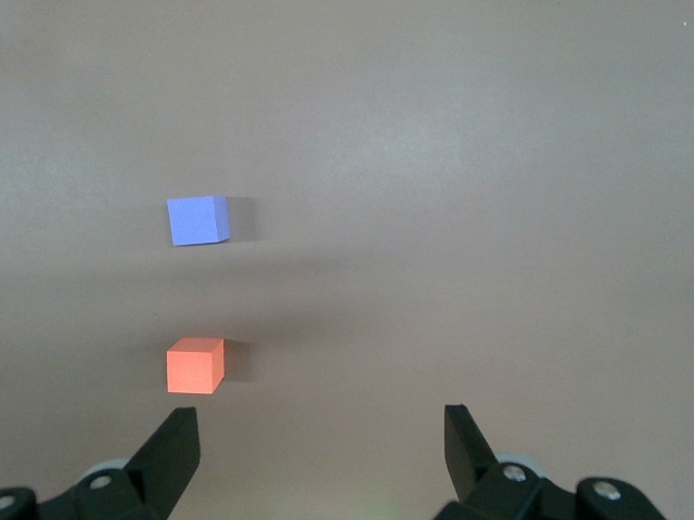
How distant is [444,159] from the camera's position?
58.7cm

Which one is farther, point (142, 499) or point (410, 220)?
point (410, 220)

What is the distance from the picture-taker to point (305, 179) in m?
0.590

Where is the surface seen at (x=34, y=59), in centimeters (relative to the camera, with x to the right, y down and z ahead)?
(-42.6, -27.4, 56.2)

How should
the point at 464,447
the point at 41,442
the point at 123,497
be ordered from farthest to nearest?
the point at 41,442 → the point at 464,447 → the point at 123,497

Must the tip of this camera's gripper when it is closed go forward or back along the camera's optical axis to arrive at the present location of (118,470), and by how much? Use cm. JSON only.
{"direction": "back", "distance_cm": 5.5}

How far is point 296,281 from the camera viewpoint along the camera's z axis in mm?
612

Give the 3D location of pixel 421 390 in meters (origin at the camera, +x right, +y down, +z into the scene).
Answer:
(0.109, 0.197, 0.640)

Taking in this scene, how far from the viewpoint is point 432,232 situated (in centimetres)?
60.3

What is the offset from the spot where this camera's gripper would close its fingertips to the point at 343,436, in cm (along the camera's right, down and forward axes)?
(0.1, 21.1, 48.6)

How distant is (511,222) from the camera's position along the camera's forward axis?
0.601m

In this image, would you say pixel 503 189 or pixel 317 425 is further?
pixel 317 425

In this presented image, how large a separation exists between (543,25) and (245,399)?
2.233ft

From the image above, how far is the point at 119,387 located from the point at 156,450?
23.90 inches

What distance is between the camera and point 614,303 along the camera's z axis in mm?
621

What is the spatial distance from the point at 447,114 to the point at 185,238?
1.276 feet

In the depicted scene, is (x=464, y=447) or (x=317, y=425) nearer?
(x=464, y=447)

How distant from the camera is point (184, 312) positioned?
24.31 inches

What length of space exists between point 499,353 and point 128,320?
55.6 cm

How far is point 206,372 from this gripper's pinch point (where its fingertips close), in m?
0.458

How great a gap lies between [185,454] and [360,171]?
49.3 cm

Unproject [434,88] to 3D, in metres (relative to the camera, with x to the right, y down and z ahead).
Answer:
(0.116, -0.238, 0.572)

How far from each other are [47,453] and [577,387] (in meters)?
0.829

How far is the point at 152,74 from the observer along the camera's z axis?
566 mm

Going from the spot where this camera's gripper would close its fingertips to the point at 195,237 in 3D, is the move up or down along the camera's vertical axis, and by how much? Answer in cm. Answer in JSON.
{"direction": "up", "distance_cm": 9.1}

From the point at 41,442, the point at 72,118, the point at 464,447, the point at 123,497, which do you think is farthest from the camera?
the point at 41,442

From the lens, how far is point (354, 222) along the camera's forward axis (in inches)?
23.61
